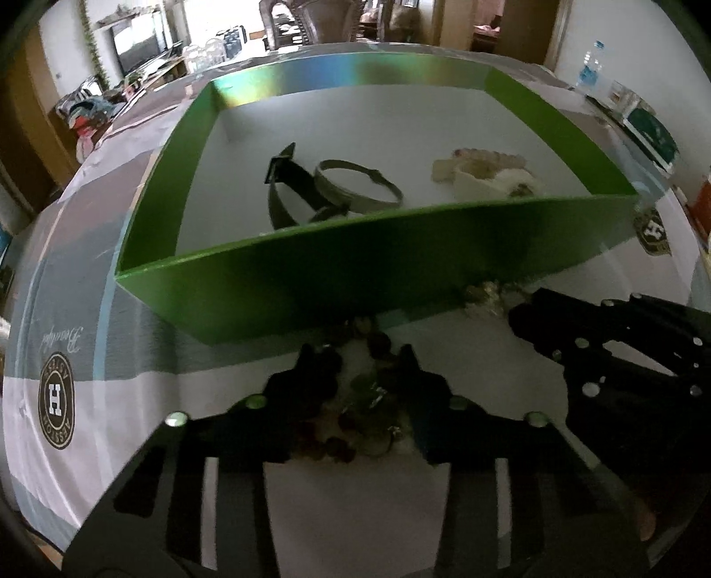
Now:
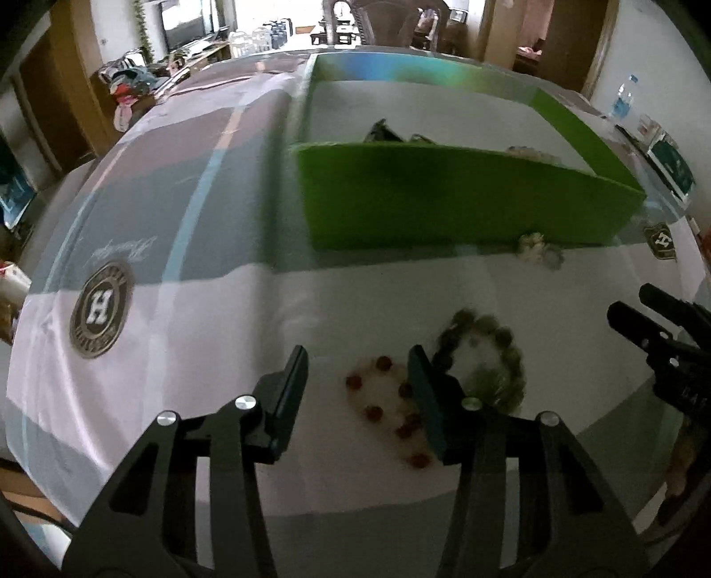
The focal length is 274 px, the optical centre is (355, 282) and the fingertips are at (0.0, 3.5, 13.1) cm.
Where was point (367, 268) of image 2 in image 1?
[271, 360]
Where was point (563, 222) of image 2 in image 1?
[529, 253]
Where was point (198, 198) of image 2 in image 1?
[111, 279]
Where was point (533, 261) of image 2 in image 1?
[485, 317]
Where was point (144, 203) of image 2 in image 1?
[74, 282]
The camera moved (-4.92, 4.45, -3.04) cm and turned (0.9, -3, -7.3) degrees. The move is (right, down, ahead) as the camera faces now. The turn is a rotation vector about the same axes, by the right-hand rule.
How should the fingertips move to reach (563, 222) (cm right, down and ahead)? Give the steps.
Same point in image 1: (529, 253)
Lens distortion: too large to triangulate
Estimated depth ≈ 14.7 cm
Right of the camera ≈ 14.5 cm
Down from the camera ≈ -4.2 cm
From the fingertips = (right, down, depth) − fingertips = (14.5, -4.2, 14.7) − (0.0, 3.5, 13.1) = (14.5, -7.7, 1.6) cm
If I closed now, would that point be between the fingertips? no
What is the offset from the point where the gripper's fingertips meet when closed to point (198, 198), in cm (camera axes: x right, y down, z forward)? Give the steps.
Same point in image 1: (111, 279)
Lens distortion: too large to triangulate
Estimated depth ≈ 18.8 cm
Right of the camera ≈ -12.7 cm
Down from the camera ≈ -6.8 cm
From the fingertips = (right, down, depth) − fingertips = (-12.7, -6.8, 18.8) − (0.0, 3.5, 13.1) = (-12.7, -10.3, 5.7) cm
If I closed now, would that point be between the fingertips? no
